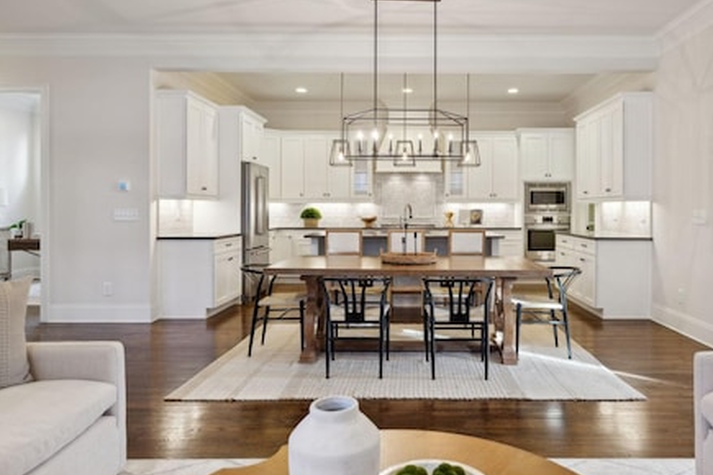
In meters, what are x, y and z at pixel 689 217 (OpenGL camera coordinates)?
(3.08, 0.19, -4.48)

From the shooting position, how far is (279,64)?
5375 millimetres

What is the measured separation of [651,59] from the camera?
501 cm

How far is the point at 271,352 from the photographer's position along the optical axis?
4347 mm

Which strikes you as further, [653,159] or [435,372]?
[653,159]

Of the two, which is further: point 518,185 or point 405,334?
point 518,185

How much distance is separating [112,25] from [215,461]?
442 centimetres

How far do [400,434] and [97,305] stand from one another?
4.89 meters

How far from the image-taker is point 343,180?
8.51 m

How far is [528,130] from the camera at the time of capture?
7900 mm

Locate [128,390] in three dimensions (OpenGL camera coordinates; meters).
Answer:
(-1.43, -0.97, -3.57)

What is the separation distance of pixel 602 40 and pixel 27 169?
9216mm

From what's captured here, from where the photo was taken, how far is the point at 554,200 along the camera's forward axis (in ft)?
25.8

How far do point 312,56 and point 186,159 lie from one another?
5.84 feet

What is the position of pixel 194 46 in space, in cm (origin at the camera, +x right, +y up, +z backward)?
(-164, 196, -546)

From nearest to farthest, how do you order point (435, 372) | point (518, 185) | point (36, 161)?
point (435, 372) < point (518, 185) < point (36, 161)

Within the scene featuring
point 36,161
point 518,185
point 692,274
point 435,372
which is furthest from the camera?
point 36,161

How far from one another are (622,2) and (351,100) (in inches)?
200

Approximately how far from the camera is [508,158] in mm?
8245

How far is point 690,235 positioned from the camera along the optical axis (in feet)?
14.6

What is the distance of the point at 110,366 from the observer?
235cm

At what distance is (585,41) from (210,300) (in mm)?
4780

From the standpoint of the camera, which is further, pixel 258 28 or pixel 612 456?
pixel 258 28
